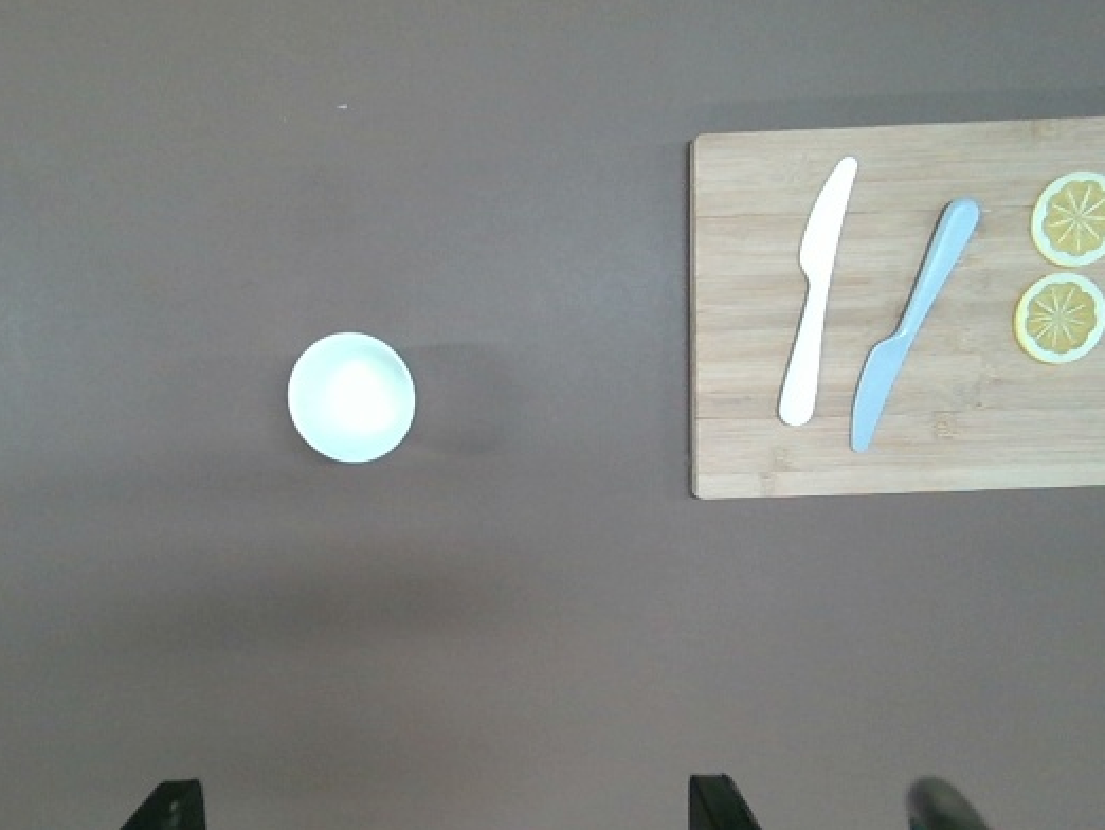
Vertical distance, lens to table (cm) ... 56.5
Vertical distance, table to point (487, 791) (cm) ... 0.0
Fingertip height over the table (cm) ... 41.2
